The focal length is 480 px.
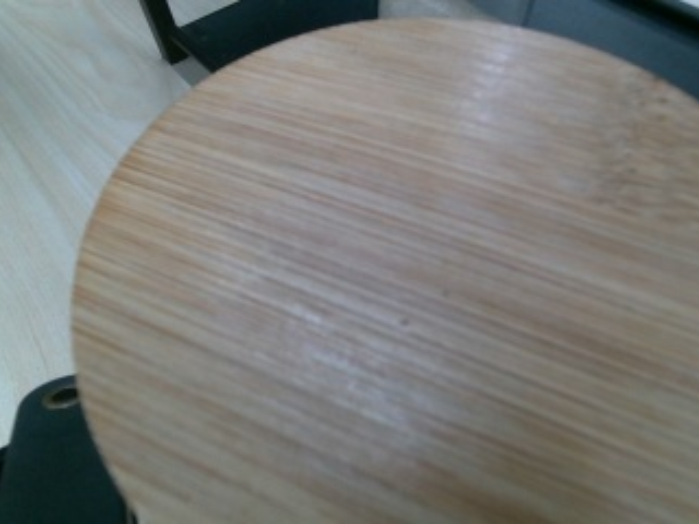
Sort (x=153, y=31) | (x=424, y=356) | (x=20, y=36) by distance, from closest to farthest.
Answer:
(x=424, y=356), (x=153, y=31), (x=20, y=36)

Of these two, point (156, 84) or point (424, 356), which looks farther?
point (156, 84)

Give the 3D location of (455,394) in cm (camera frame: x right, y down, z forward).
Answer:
(0.8, 0.9, 3.4)

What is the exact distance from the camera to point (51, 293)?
0.549 ft

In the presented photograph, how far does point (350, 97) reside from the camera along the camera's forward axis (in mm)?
50

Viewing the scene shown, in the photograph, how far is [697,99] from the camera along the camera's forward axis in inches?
7.81

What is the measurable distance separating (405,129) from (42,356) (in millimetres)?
156

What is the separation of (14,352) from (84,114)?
0.117 meters

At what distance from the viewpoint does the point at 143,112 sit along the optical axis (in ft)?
0.716

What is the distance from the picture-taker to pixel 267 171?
0.045 metres

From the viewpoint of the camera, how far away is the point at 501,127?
1.87 inches

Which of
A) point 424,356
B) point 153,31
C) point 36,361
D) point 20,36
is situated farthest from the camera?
point 20,36

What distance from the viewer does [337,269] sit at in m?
0.039

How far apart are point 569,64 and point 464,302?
0.034m

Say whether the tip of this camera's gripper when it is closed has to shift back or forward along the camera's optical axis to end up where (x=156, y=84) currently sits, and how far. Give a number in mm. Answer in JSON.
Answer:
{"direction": "forward", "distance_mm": 117}

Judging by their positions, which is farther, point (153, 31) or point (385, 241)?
point (153, 31)

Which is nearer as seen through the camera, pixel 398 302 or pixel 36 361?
pixel 398 302

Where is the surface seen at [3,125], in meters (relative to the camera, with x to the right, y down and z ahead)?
(-0.158, -0.062, 0.217)

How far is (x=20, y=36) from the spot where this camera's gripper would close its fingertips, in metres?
0.267

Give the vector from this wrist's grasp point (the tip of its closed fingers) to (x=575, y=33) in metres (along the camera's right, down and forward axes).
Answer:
(0.101, -0.119, 0.119)

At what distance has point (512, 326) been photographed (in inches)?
1.42

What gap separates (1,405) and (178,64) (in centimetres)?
17.0

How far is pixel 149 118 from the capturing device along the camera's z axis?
216mm

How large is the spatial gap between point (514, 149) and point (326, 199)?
1.9 centimetres

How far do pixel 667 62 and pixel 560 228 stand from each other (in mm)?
232

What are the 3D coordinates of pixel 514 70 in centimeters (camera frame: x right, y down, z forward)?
(1.8, -2.1, 5.3)

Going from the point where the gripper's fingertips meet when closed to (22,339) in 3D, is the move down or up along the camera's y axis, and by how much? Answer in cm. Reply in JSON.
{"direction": "down", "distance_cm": 1.9}
